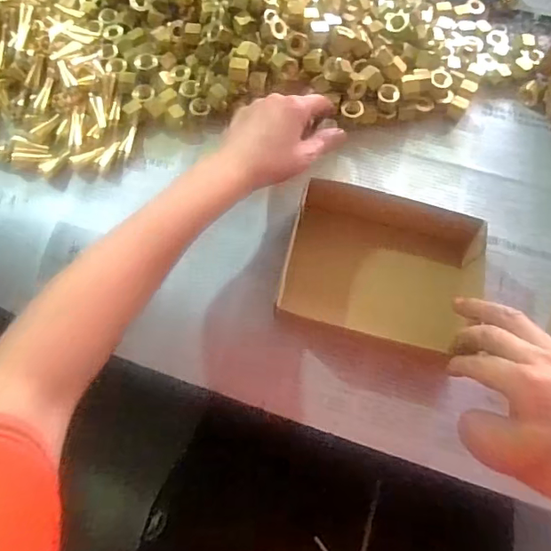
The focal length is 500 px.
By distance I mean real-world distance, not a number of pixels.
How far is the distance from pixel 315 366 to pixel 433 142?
0.252 m

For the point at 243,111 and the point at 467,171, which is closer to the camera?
the point at 243,111

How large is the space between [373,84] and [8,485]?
1.363 feet

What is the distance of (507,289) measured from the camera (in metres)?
0.461

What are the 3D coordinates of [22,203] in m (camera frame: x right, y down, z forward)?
(-0.239, -0.071, 0.473)

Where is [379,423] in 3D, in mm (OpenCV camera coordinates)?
(85, 115, 435)

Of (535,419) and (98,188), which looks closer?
(535,419)

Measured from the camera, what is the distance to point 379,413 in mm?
435

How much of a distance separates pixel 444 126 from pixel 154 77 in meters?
0.305

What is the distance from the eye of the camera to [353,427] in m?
0.436

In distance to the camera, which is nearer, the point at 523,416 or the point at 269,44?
the point at 523,416

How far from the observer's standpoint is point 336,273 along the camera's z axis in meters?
0.441

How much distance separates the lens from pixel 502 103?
20.13 inches

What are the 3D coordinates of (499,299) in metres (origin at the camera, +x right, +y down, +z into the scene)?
(0.200, 0.018, 0.460)

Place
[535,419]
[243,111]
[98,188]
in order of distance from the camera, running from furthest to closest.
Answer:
[98,188], [243,111], [535,419]

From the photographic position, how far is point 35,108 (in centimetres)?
47.8

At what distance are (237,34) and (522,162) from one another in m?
0.315

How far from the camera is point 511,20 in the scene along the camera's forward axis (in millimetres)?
549

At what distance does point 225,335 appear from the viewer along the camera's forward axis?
442mm

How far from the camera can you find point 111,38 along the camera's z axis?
505 millimetres

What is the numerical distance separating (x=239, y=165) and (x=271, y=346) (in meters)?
0.155

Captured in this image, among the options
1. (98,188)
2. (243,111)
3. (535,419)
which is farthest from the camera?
(98,188)

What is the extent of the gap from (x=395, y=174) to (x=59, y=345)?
334 millimetres
